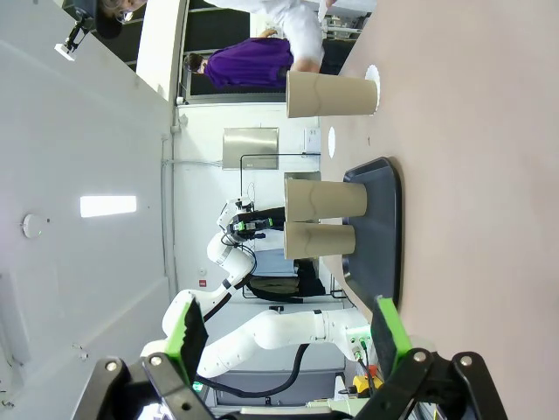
Estimate the distance between the camera and the spot at column 224, row 326.

approximately 4.3 m

Tell me the distance between the spot at column 193, row 75 and the spot at column 240, row 175.

approximately 1.7 m

Depth estimate for the spot at column 15, row 176, please.

approximately 1.4 m

Would you say the spot at column 126, row 161 lies more than 1 m from where the camera is?

yes

Estimate depth: the spot at column 240, row 175.

approximately 4.3 m

So how far away from us is the spot at column 387, row 104 in this picture?

approximately 0.5 m

